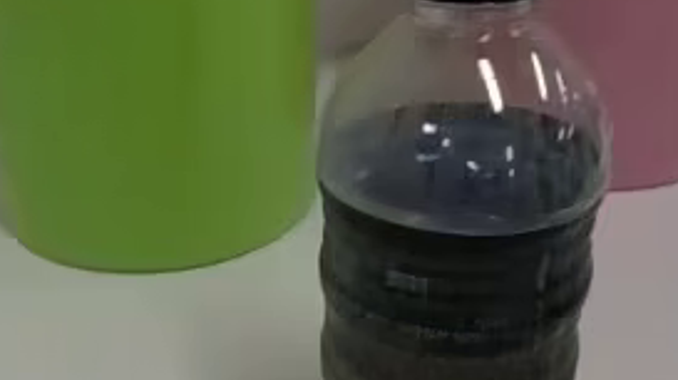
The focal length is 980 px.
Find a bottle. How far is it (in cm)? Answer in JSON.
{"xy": [458, 247], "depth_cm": 21.0}
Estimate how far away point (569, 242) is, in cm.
21.8
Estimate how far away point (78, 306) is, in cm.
40.3
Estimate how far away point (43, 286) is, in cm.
41.6
